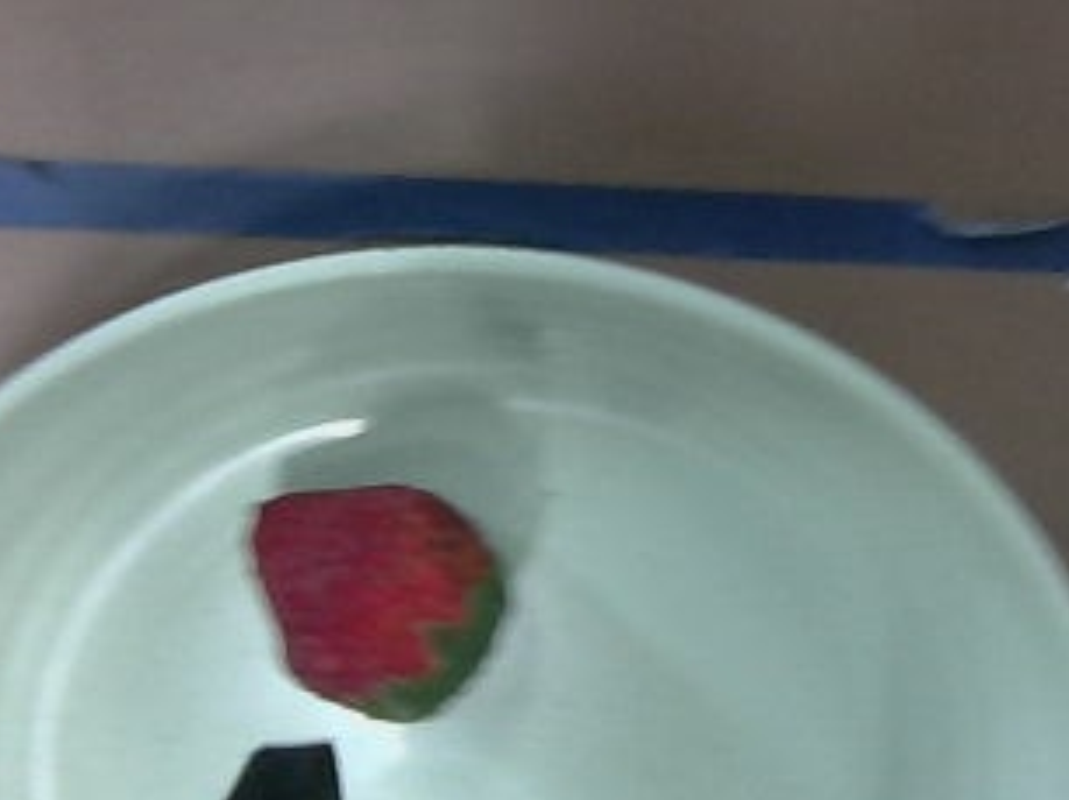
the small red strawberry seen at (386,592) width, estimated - 0.031 meters
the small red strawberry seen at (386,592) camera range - 0.227 meters
